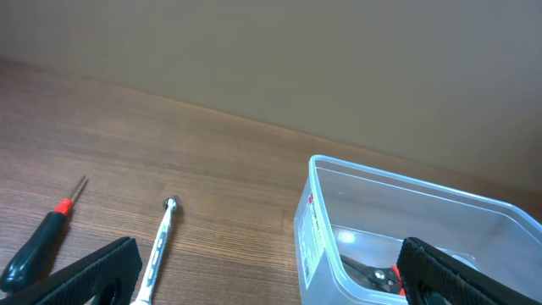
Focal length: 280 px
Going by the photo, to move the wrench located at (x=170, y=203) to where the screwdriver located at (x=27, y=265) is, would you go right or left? left
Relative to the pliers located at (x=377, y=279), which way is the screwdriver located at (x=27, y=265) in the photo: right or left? left
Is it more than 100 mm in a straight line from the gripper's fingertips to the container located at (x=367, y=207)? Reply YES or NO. YES
